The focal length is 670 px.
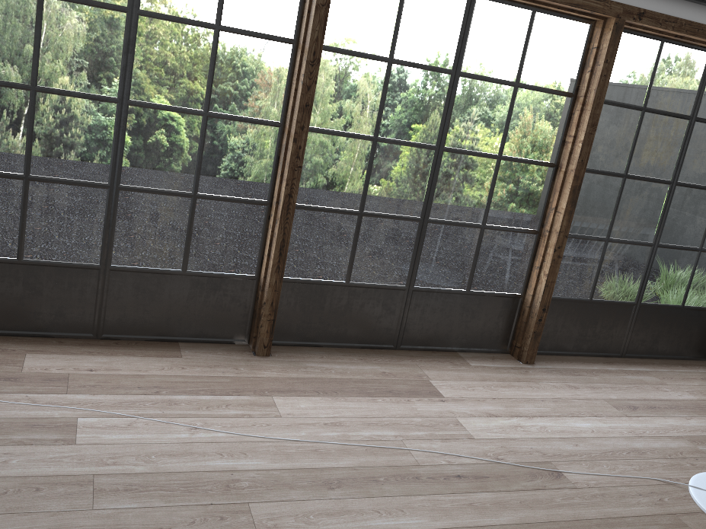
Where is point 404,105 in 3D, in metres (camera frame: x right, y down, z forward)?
(0.29, -0.89, 3.74)

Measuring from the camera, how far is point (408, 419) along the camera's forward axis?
11.2 ft

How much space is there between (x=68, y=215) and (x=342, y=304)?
1.60 meters

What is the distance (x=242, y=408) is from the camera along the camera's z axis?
318 cm

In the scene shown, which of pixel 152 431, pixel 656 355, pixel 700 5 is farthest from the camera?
pixel 656 355

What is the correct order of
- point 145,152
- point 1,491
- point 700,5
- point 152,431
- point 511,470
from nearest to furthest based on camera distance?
1. point 1,491
2. point 152,431
3. point 511,470
4. point 145,152
5. point 700,5

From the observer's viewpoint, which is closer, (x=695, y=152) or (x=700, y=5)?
(x=700, y=5)

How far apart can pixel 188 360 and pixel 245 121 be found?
4.24ft

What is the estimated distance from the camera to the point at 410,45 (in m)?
3.64

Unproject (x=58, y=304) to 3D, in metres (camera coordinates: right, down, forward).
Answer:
(-1.53, 0.21, 3.44)

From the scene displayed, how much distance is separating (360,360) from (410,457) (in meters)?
0.98

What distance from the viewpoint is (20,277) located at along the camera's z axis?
10.9 feet

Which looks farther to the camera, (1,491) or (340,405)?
(340,405)

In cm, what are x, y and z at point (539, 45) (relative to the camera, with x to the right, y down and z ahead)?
(108, -128, 391)

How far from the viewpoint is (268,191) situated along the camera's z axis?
363 cm

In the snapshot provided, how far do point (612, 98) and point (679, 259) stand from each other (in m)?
1.34

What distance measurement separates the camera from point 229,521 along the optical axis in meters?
2.41

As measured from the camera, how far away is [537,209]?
14.0ft

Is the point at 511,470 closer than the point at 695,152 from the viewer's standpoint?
Yes

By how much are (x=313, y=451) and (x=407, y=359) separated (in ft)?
4.26

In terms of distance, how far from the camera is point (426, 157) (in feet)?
12.8

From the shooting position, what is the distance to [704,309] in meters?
5.03

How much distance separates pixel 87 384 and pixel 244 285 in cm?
100
